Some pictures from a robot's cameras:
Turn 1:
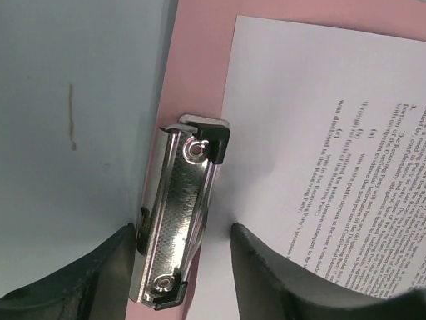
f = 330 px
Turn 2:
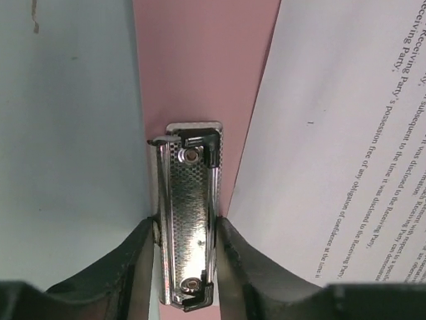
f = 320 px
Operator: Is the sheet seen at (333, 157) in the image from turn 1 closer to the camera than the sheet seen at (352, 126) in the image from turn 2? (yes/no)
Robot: No
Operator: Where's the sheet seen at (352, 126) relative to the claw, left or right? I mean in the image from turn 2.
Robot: Right
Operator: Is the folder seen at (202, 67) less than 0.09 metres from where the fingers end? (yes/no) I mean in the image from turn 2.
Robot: Yes
